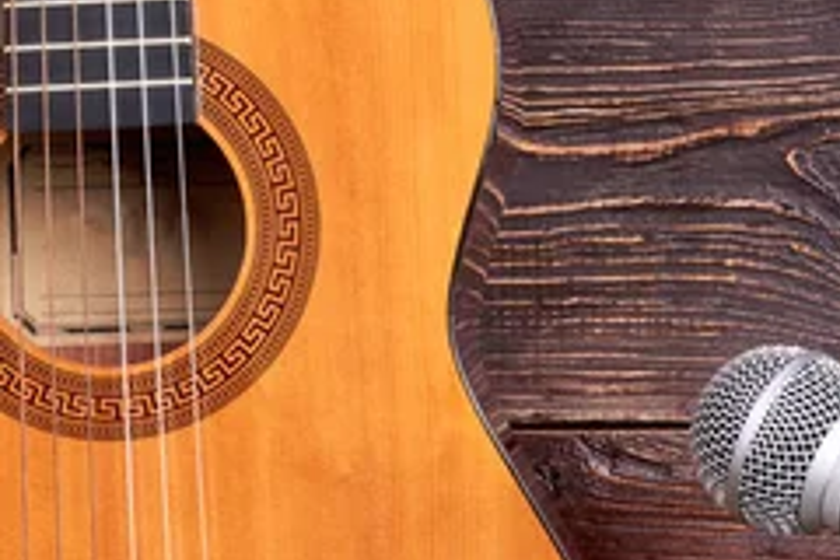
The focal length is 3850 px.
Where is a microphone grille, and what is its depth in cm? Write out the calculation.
Location: (768, 432)
Edge pixels: (729, 509), (810, 351)
Size in the image = sqrt((810 - 729)^2 + (509 - 351)^2) = 178 px
Physical size: about 4.9 cm
Distance from the camera = focal length * physical size / size in the image = 3850 * 4.9 / 178 = 106.0 cm
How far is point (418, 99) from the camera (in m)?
1.205
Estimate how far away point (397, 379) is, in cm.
119.6
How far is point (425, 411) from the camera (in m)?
1.195
